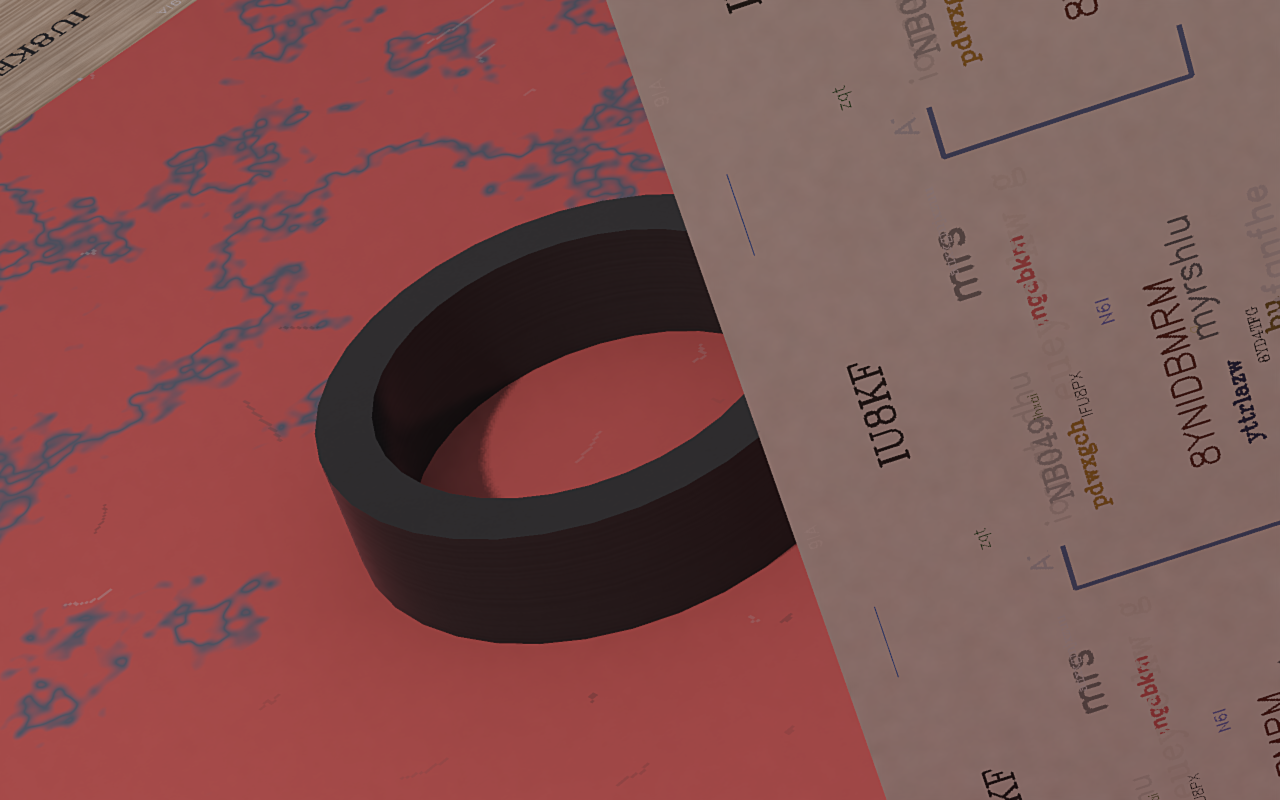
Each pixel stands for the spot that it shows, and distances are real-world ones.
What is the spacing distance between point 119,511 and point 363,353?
6.2cm

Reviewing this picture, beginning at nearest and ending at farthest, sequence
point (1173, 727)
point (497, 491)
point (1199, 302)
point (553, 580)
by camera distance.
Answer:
point (1199, 302), point (1173, 727), point (553, 580), point (497, 491)

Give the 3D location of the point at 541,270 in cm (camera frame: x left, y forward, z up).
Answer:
(1.8, 80.7, 2.4)

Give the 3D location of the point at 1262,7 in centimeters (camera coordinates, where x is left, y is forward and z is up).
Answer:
(-5.5, 38.6, 3.5)

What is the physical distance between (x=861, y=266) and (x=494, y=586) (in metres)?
0.356

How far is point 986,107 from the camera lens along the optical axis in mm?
388

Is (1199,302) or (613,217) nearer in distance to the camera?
(1199,302)

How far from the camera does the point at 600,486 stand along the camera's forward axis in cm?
74.1

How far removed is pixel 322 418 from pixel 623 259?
2.60 inches

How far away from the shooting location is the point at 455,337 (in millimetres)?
805

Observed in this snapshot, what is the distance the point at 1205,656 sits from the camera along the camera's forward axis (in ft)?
1.400

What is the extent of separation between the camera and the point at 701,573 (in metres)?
0.744

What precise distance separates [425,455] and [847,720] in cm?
12.4

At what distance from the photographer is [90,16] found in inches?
105.77

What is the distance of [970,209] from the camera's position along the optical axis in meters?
0.394

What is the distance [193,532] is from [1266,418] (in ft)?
1.384

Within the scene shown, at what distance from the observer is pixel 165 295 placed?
0.876 meters

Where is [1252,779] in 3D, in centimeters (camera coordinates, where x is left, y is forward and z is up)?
(-6.1, 43.7, -3.8)

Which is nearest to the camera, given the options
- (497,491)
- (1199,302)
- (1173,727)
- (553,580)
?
(1199,302)

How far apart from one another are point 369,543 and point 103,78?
225 mm

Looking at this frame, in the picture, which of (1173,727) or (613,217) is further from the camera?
(613,217)

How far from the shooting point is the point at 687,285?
805 mm
